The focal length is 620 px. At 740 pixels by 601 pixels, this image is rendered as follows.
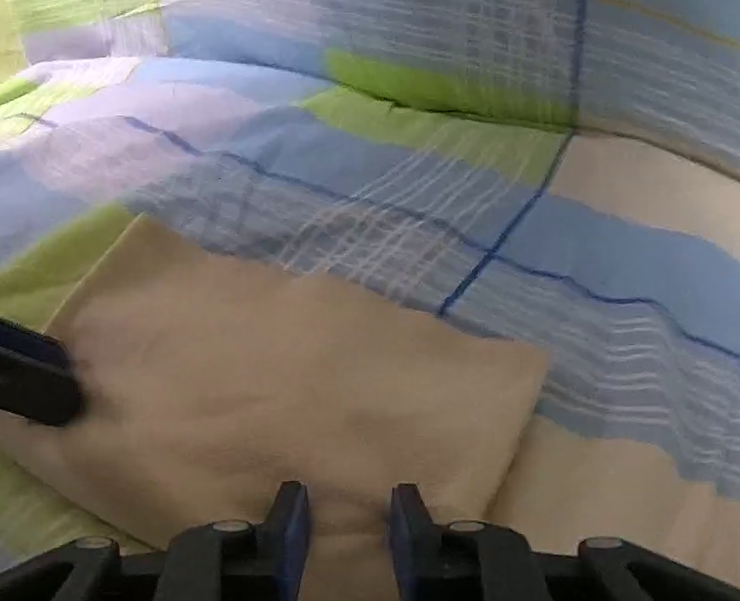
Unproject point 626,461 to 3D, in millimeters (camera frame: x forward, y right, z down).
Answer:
(184, 83, 50)

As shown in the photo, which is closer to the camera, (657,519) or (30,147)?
(657,519)

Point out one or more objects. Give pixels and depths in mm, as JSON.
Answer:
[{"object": "quilt", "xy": [710, 226], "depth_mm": 294}, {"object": "garment", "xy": [303, 379], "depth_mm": 197}]

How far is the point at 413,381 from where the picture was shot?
7.84 inches

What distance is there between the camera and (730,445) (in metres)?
0.19

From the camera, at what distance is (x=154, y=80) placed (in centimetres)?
43.1

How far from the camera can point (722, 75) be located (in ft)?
0.96

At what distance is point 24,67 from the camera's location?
508 mm

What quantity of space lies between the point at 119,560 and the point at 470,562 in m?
0.05

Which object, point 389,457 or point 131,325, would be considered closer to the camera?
point 389,457

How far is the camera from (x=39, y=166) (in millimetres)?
318

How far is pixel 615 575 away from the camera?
74mm

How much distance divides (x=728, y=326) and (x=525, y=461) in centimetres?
12.4

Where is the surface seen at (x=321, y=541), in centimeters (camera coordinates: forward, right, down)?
(14.4, -1.2, 5.8)

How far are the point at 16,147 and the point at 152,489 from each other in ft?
0.87

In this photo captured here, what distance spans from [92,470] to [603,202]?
267 mm

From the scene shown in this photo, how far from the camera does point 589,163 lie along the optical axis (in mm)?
336

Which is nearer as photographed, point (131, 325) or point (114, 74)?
point (131, 325)
